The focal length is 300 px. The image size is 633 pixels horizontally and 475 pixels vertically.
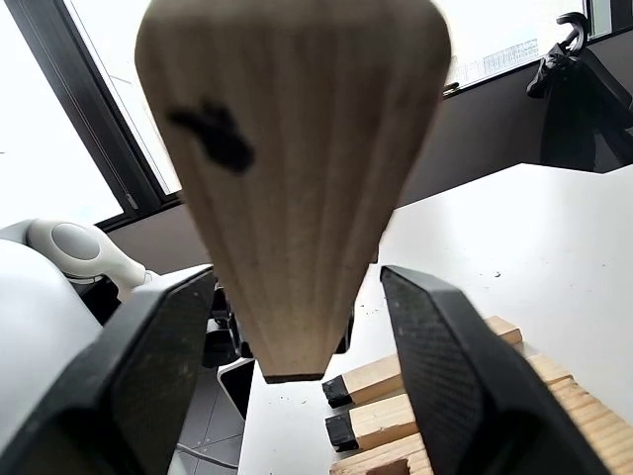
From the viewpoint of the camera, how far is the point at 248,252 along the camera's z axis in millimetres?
65

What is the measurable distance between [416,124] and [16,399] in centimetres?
25.3

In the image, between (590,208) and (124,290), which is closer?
(124,290)

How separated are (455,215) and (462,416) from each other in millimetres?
706

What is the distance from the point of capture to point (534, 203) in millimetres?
609

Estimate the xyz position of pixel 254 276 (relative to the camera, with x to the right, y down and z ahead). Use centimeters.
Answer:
(-1.3, 0.5, 7.2)

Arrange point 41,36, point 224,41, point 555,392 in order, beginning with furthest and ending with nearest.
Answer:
1. point 41,36
2. point 555,392
3. point 224,41

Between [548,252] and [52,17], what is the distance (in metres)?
1.674

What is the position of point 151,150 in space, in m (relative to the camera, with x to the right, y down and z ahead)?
(-0.704, -0.467, 1.348)

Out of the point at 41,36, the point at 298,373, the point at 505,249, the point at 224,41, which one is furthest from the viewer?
the point at 41,36

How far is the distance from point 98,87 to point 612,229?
64.20 inches

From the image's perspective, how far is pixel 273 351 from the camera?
11.1cm

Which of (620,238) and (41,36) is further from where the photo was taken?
(41,36)

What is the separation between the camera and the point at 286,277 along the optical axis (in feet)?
0.243

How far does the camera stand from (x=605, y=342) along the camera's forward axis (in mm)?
305

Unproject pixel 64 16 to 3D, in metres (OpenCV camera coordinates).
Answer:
(-0.902, -0.883, 1.076)

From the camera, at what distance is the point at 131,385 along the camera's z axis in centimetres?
6.0

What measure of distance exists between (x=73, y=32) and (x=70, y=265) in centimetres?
137.8

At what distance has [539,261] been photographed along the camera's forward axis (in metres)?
0.450

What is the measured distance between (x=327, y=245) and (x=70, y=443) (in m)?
0.058

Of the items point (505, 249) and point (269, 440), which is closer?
point (269, 440)

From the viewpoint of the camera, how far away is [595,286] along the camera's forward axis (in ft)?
1.219

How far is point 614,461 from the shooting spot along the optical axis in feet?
0.663
